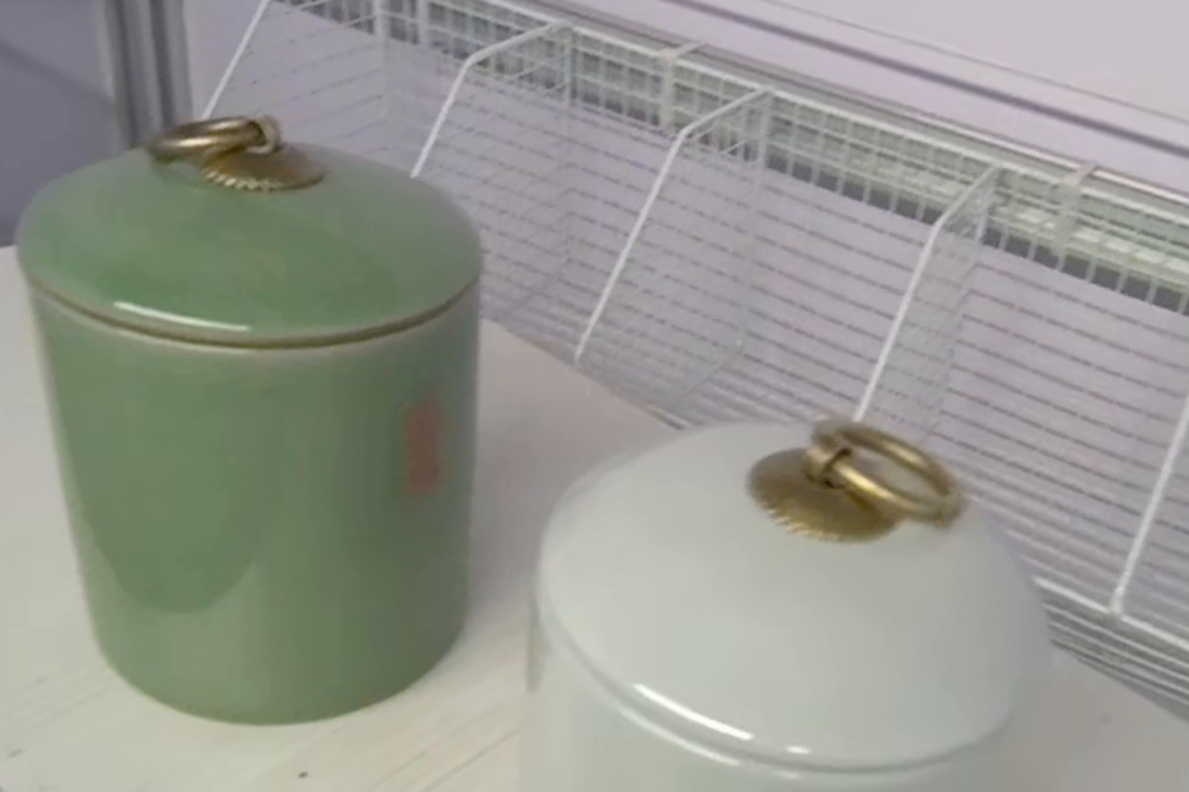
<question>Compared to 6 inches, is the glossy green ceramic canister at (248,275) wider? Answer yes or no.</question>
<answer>no</answer>
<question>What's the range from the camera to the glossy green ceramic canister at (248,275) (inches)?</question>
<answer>Approximately 7.7 inches.</answer>
